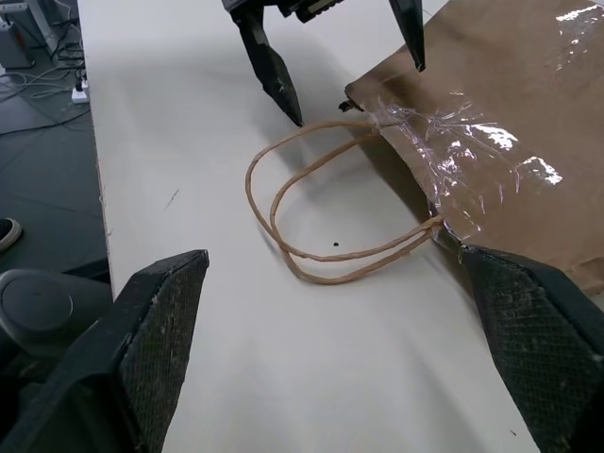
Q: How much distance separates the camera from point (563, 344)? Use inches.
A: 2.5in
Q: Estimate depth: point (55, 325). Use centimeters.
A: 34.0cm
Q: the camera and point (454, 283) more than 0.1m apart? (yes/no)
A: yes
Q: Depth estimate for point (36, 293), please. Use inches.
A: 13.7in
